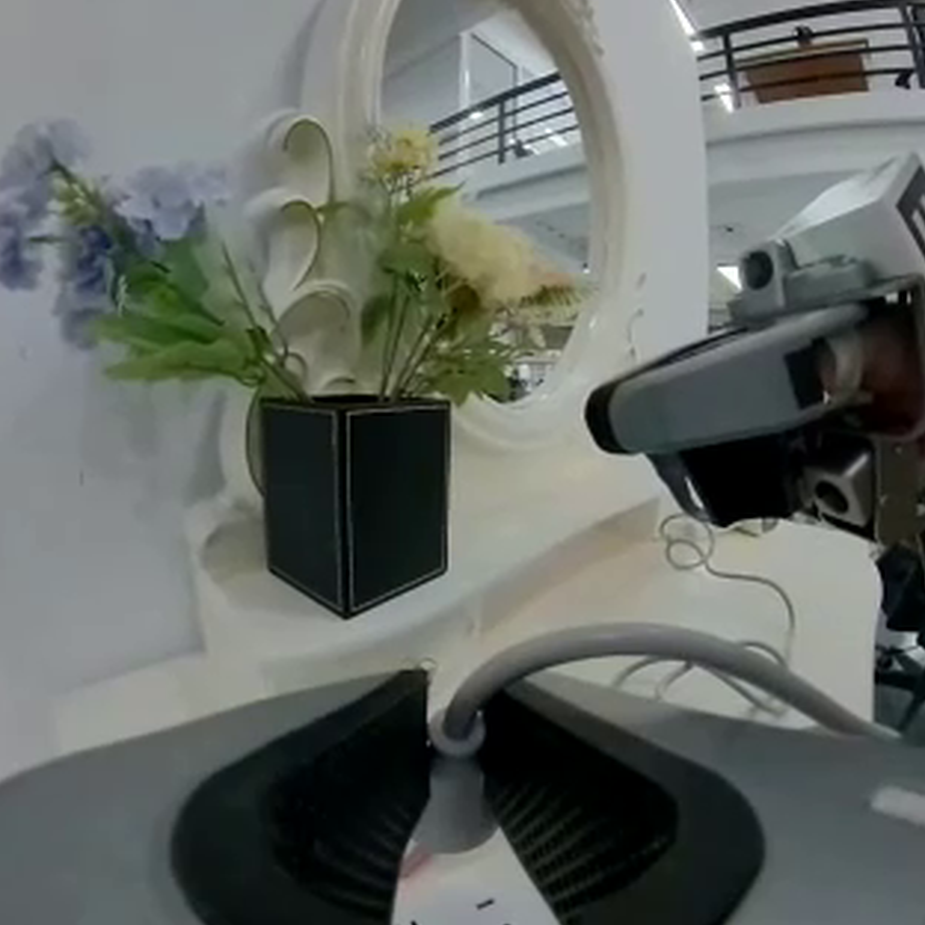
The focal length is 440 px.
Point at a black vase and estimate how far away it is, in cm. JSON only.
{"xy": [354, 469], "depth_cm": 22.9}
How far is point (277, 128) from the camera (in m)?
0.273
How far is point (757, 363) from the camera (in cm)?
13.0
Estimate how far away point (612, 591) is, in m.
0.479
